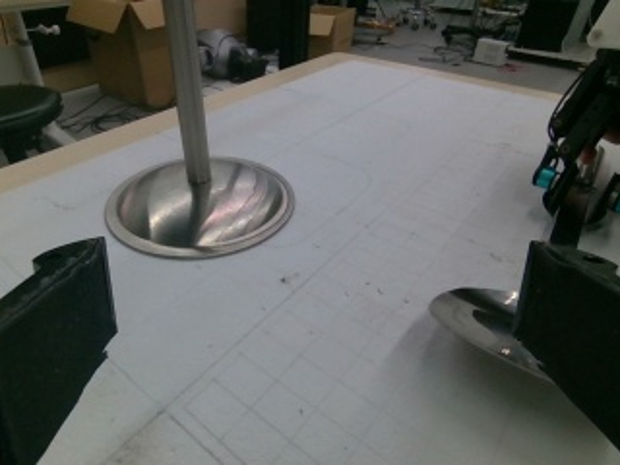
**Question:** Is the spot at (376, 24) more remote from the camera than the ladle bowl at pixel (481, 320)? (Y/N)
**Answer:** Y

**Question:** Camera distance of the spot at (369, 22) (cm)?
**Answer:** Somewhere near 358.0 centimetres.

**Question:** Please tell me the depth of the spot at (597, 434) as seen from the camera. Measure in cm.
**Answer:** Somewhere near 20.1 centimetres.

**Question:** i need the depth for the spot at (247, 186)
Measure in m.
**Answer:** The depth is 0.342 metres.

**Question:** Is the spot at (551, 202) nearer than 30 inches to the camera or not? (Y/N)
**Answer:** Y

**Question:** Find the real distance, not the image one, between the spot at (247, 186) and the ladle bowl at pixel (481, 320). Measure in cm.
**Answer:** Roughly 20.0 centimetres in a straight line.

